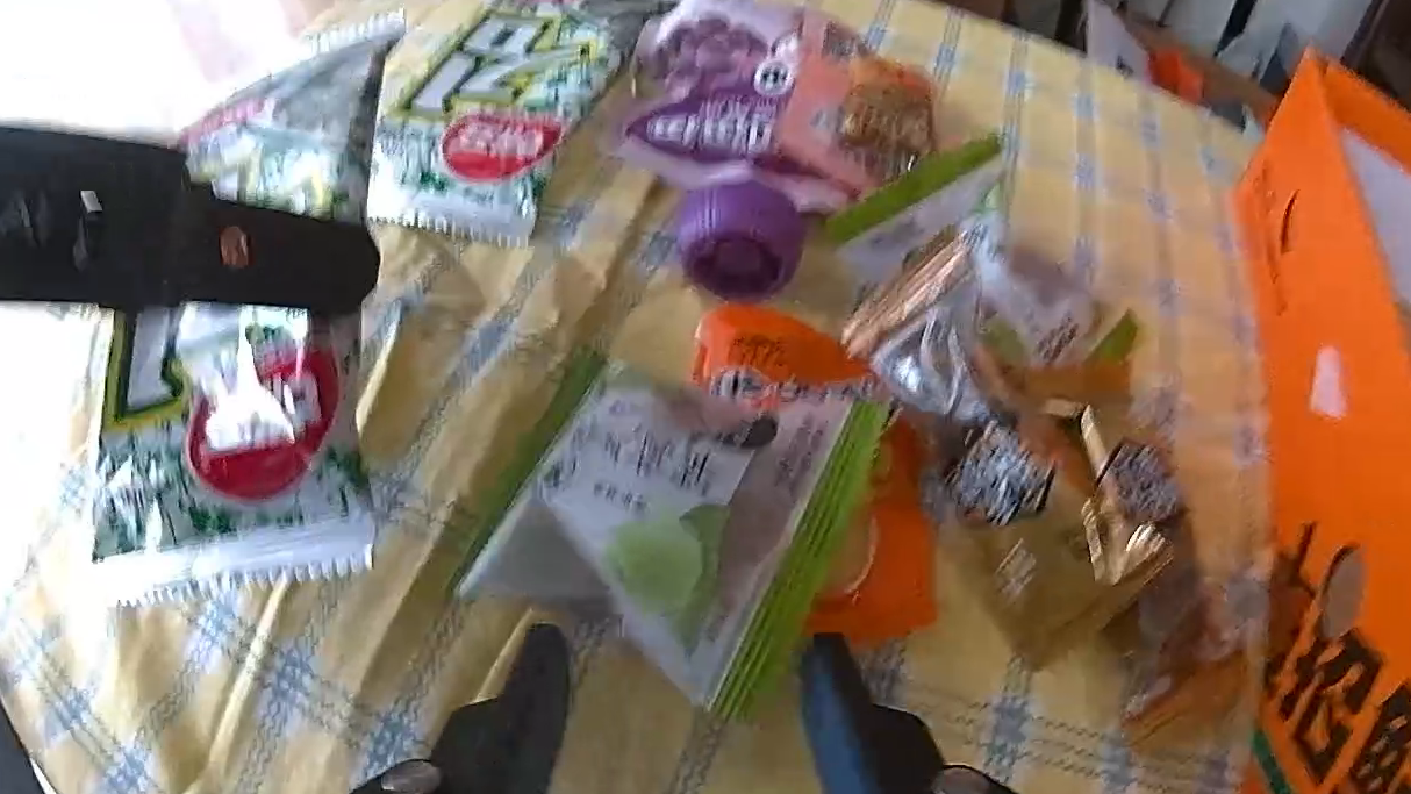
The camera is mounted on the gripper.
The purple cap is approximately 3 centimeters in width.
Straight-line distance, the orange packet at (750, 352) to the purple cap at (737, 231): 3 centimeters.
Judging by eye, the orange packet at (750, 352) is 16 centimeters from the camera.
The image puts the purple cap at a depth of 16 centimeters.
